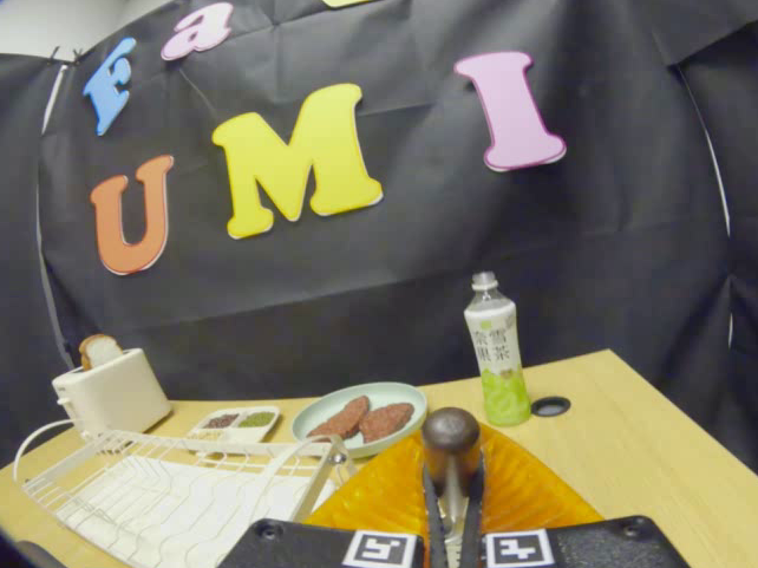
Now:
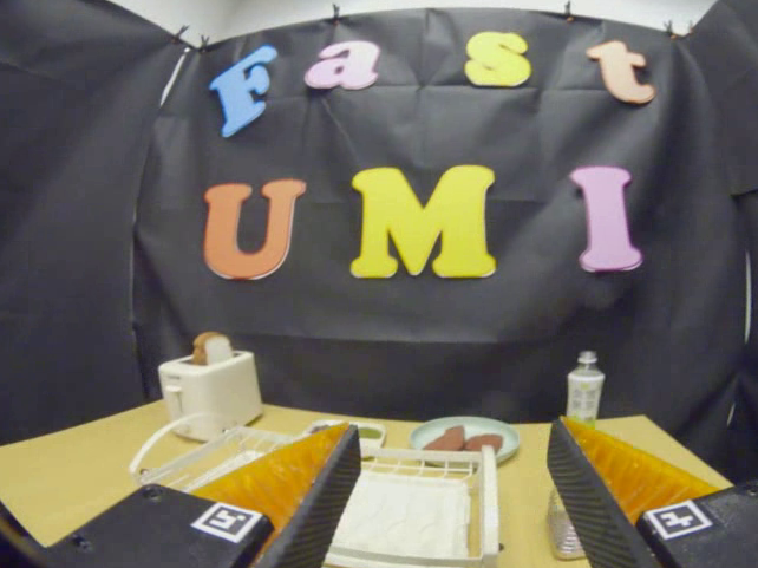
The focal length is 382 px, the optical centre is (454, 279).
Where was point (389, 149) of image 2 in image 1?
[244, 95]
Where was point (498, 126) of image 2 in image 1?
[362, 41]
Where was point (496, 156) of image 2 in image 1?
[363, 70]
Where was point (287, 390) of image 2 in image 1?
[200, 381]
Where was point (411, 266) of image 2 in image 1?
[288, 212]
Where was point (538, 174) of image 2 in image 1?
[418, 77]
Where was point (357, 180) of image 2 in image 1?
[216, 135]
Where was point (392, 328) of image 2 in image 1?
[282, 289]
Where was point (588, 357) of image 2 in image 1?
[485, 281]
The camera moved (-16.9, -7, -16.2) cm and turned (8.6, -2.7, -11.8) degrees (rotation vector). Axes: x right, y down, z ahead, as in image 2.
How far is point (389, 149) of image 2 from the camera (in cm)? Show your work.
Same point in image 1: (244, 95)
Lens distortion: too large to triangulate
Depth ≈ 89.1 cm
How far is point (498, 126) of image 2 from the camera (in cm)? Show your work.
Same point in image 1: (362, 41)
Lens distortion: too large to triangulate
Depth ≈ 89.8 cm
